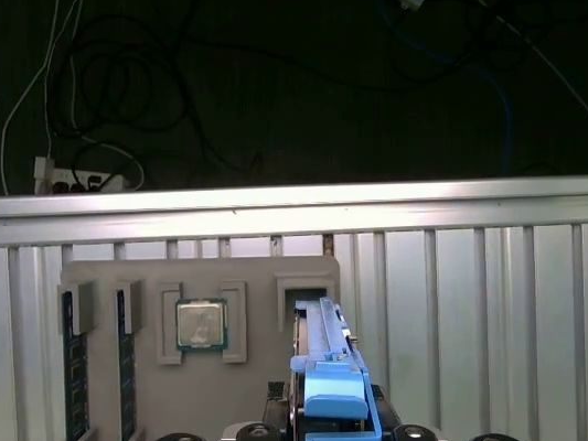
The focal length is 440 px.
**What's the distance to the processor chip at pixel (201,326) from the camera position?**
Depth: 31.3 cm.

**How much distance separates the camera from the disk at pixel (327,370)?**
13.4 cm or so.

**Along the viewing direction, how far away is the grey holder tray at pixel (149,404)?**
Depth: 32.2 cm.

